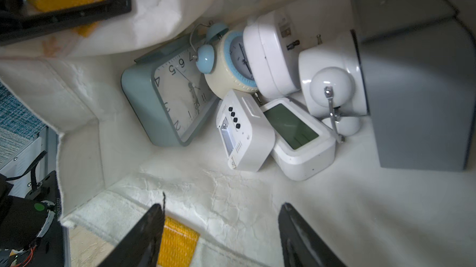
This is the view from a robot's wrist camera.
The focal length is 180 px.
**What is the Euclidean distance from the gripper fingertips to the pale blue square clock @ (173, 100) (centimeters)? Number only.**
12.6

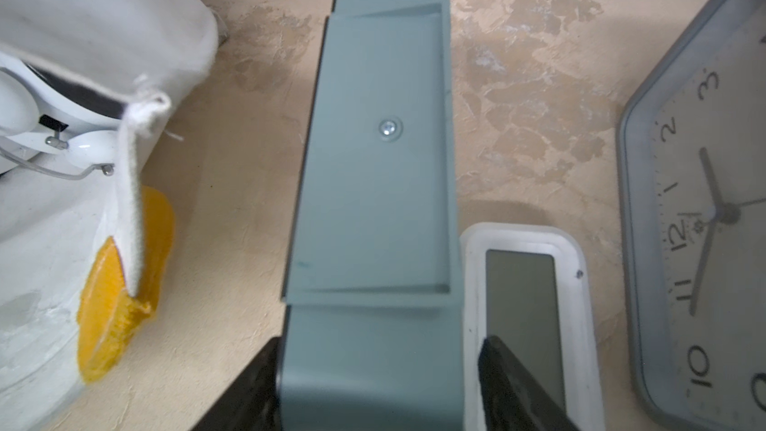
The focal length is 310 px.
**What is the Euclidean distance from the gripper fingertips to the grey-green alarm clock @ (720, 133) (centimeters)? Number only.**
14.0

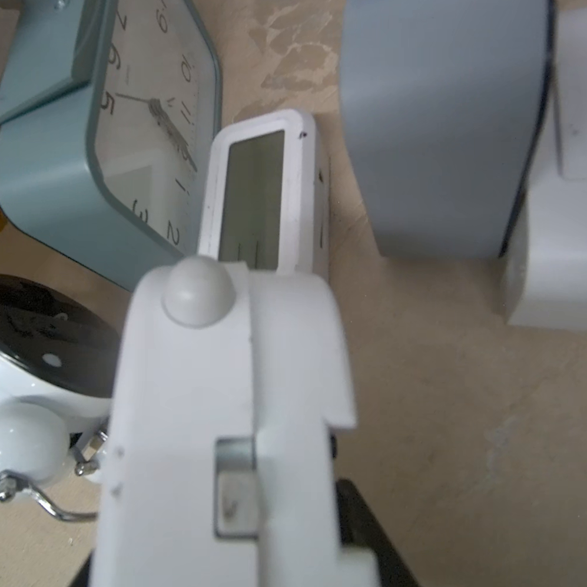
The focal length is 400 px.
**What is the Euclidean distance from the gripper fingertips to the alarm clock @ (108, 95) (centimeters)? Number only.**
13.4

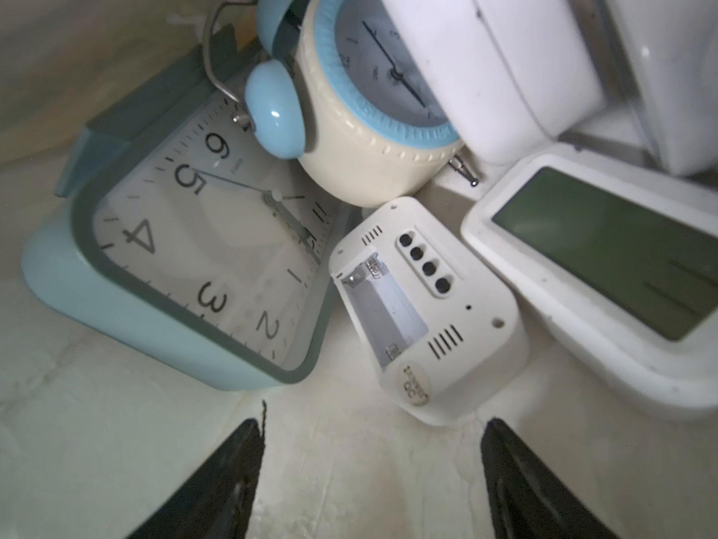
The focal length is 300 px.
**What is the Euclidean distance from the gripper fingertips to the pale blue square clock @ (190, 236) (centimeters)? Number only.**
8.9

